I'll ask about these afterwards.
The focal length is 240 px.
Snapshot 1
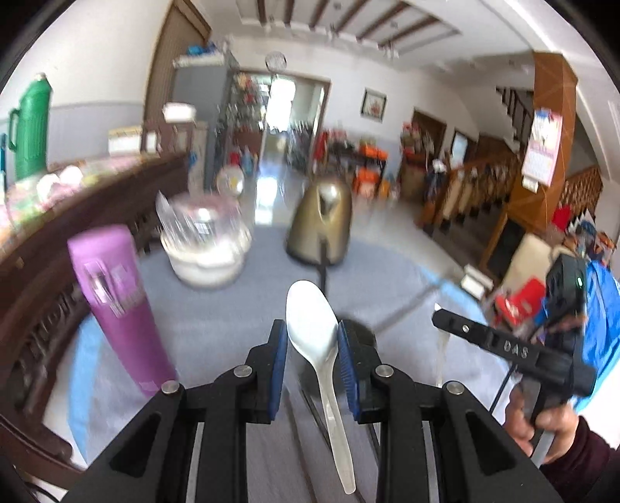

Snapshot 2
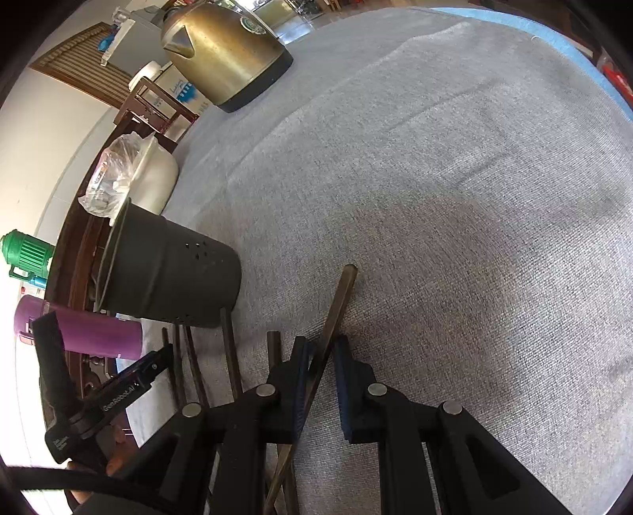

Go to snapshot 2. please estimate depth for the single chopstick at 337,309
approximately 0.4 feet

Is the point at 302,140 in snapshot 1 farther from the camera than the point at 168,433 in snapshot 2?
yep

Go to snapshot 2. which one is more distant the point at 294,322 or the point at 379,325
the point at 294,322

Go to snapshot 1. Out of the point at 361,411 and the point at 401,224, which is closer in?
the point at 361,411

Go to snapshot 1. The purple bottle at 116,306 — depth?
approximately 0.5 feet

